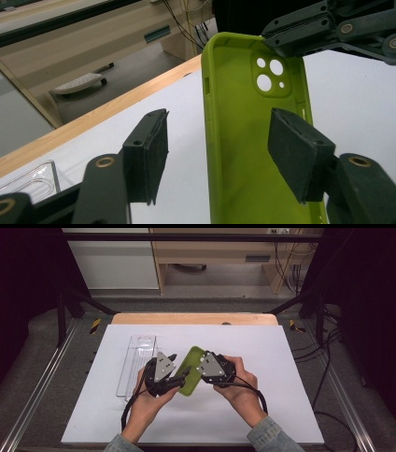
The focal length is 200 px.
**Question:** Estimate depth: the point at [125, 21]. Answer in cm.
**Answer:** The camera's distance to the point at [125, 21] comes out to 131.5 centimeters.

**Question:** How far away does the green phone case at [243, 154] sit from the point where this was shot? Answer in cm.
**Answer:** Looking through the camera, the green phone case at [243, 154] is about 12.6 centimeters away.

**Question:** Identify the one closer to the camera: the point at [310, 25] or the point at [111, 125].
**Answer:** The nearer to the camera, of the point at [310, 25] and the point at [111, 125], is the point at [310, 25].

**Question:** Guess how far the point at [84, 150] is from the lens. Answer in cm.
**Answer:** The point at [84, 150] sits 35.3 centimeters from the camera.

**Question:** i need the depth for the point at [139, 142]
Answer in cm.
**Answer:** From the viewpoint of this photo, the point at [139, 142] is 7.3 centimeters away.

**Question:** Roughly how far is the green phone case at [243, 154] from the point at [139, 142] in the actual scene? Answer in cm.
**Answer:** Going straight from the green phone case at [243, 154] to the point at [139, 142] covers 7.4 centimeters.

